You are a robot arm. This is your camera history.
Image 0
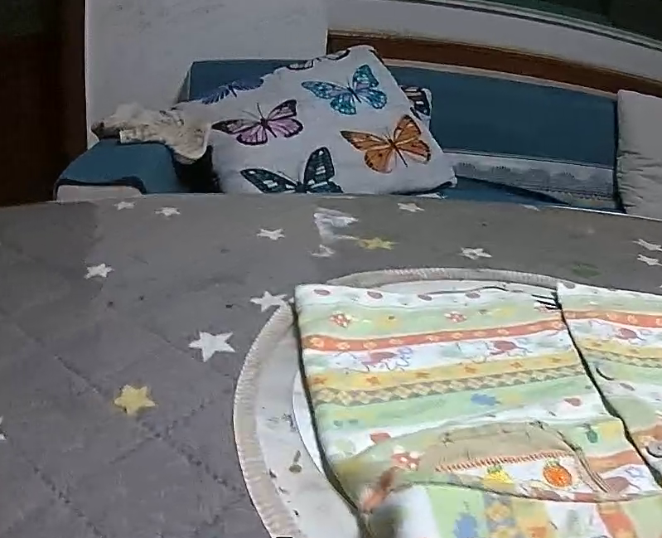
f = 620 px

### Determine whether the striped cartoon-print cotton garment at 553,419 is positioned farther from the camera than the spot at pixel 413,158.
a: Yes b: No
b

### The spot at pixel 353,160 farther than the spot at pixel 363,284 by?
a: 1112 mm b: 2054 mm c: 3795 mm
a

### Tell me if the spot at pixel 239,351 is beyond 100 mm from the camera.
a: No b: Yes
b

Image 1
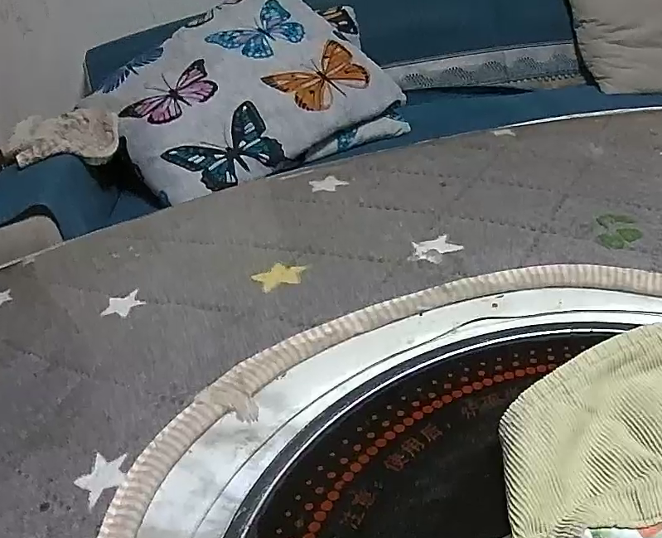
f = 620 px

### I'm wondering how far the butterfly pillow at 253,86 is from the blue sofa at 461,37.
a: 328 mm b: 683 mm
b

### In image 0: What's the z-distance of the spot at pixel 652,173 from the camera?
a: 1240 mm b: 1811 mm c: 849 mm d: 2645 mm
b

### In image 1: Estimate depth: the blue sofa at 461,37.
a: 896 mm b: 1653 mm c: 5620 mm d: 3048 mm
b

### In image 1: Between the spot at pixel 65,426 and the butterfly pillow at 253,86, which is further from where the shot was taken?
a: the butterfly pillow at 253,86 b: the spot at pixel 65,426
a

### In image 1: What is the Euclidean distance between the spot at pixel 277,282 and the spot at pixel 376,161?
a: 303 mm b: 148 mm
b

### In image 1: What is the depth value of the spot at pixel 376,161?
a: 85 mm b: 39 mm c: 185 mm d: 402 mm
d

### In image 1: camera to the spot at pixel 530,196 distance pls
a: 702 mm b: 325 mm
b

